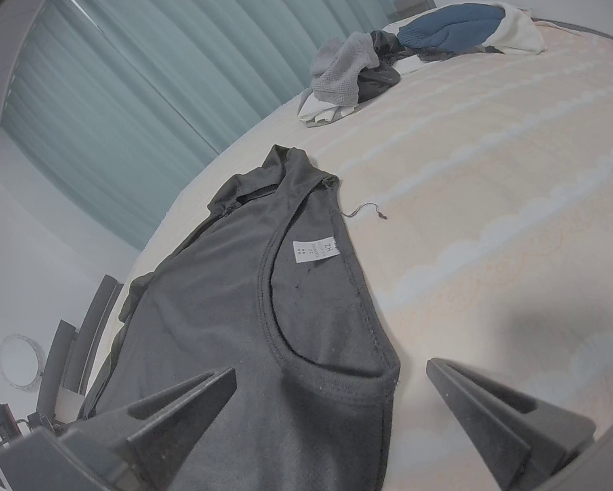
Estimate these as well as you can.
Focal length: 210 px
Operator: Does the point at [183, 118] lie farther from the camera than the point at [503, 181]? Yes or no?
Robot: yes
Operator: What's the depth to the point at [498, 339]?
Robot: about 6.0cm
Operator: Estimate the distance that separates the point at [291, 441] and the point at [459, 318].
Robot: about 10.0cm
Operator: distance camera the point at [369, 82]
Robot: about 30.3cm
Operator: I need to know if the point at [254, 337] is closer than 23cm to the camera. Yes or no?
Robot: yes
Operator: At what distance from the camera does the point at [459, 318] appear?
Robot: about 7.6cm
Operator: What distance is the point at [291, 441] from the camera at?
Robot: about 7.7cm
